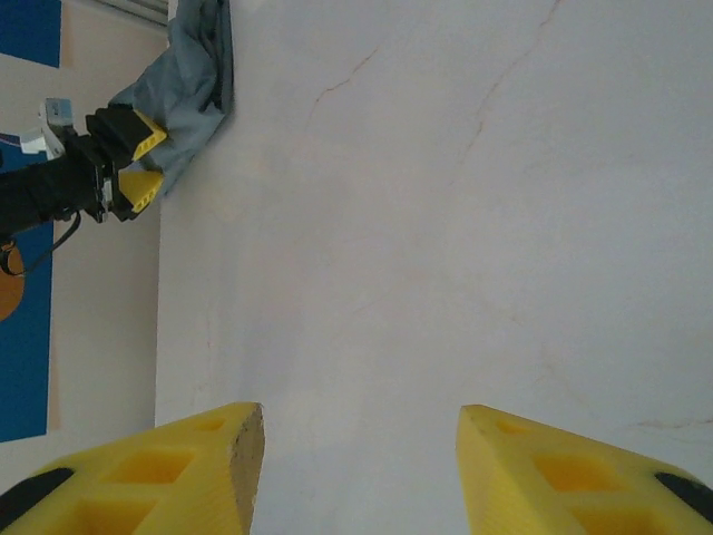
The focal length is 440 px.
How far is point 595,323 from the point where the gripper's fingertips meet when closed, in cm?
12.6

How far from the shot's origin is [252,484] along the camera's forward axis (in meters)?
0.088

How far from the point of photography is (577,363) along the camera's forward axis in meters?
0.180

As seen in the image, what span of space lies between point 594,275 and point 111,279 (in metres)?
0.667

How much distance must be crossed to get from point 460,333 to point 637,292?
0.278ft

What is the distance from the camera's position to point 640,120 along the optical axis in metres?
0.166

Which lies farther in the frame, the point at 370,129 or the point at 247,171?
the point at 247,171

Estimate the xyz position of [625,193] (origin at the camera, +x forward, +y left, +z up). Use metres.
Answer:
(0.169, -0.106, 0.029)

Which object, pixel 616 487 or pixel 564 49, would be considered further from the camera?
pixel 564 49

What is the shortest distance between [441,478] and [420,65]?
0.761 ft

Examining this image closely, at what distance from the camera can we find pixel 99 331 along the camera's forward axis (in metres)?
0.644

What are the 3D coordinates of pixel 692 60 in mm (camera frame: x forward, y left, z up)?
(154, -120, 73)

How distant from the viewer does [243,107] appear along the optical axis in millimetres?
437

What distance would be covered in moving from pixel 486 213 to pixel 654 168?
0.239 feet

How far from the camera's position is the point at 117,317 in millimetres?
659

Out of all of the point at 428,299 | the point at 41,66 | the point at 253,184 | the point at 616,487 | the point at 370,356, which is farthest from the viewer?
the point at 41,66

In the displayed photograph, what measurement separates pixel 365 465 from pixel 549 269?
0.172 metres

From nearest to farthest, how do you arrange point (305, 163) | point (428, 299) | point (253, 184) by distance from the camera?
point (428, 299)
point (305, 163)
point (253, 184)

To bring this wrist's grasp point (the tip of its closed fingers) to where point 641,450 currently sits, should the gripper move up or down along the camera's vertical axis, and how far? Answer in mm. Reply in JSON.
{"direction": "down", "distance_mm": 34}

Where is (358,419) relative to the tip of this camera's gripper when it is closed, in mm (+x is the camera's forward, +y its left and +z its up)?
(193, -1, -66)

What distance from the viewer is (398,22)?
0.269m

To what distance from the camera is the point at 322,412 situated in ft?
1.039

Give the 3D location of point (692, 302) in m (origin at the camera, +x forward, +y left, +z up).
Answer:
(0.151, -0.118, -0.012)

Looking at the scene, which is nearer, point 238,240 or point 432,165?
point 432,165

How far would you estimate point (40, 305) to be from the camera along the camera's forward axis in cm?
59.9

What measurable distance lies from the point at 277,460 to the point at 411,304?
203 mm

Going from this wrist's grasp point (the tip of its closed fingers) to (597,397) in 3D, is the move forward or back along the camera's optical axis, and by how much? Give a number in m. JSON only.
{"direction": "forward", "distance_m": 0.080}
